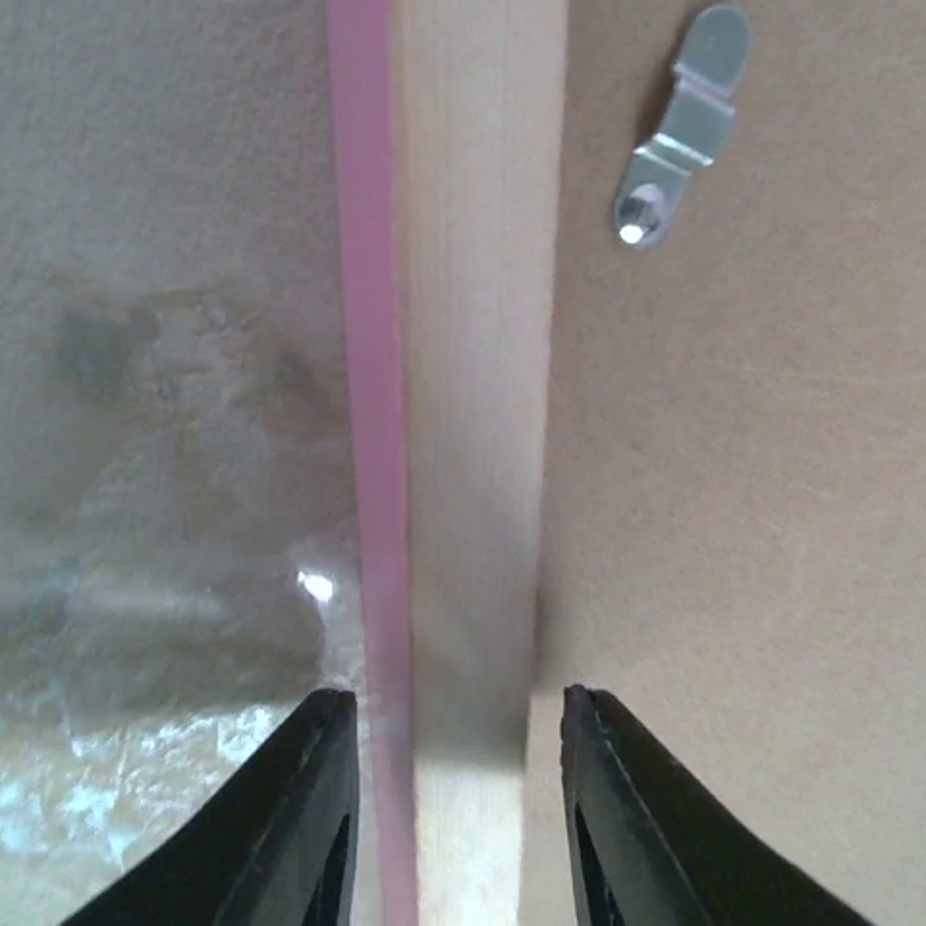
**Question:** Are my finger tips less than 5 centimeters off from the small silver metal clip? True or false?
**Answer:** False

